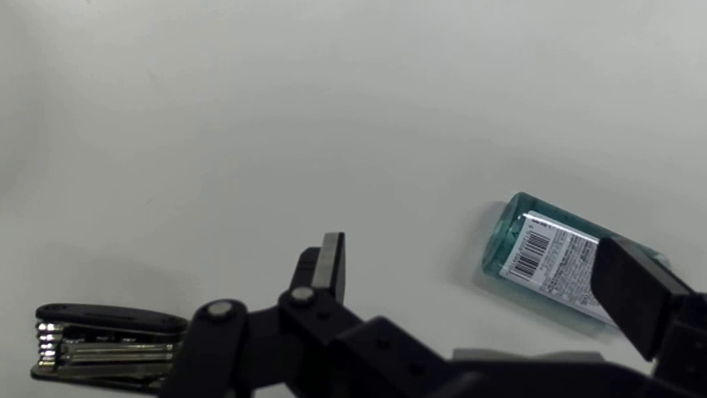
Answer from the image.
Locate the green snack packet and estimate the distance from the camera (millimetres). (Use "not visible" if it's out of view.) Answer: not visible
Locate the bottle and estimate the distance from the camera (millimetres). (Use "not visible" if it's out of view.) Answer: <549, 259>, 234 mm
